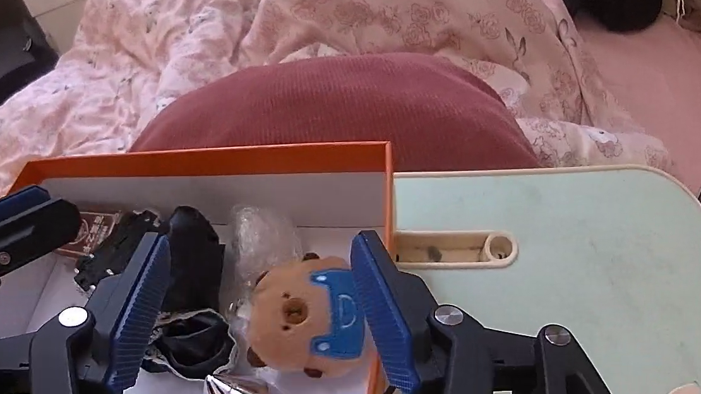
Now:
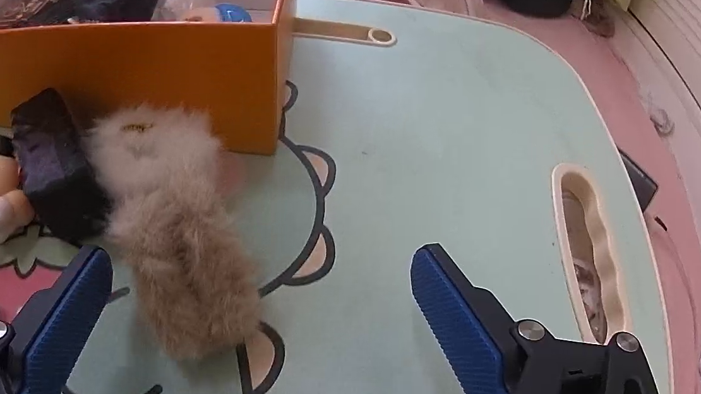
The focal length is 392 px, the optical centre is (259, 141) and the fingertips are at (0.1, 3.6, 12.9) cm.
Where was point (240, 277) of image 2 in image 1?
out of view
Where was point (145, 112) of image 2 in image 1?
out of view
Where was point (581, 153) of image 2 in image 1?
[698, 365]
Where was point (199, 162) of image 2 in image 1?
out of view
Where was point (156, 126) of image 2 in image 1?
out of view
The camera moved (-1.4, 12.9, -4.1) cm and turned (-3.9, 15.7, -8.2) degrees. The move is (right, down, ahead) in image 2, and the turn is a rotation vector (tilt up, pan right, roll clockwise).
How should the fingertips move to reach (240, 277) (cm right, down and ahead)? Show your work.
Same point in image 1: out of view, so can't triangulate
Depth by eye: about 11.3 cm
Right of the camera: about -0.6 cm
Down from the camera: about 4.1 cm
Offset = (right, down, depth) - fingertips = (-0.6, 4.1, 11.3) - (0.1, 3.6, 12.9) = (-0.7, 0.5, -1.6) cm
Between the fingers? yes
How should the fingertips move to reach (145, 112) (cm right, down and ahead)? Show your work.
Same point in image 1: out of view, so can't triangulate
Depth by eye: about 16.0 cm
Right of the camera = (x - centre x) * depth / focal length = (145 - 259) * 16.0 / 392 = -4.7 cm
Down from the camera = (y - centre y) * depth / focal length = (112 - 141) * 16.0 / 392 = -1.2 cm
Offset = (right, down, depth) - fingertips = (-4.7, -1.2, 16.0) - (0.1, 3.6, 12.9) = (-4.8, -4.8, 3.1) cm
Between the fingers? no
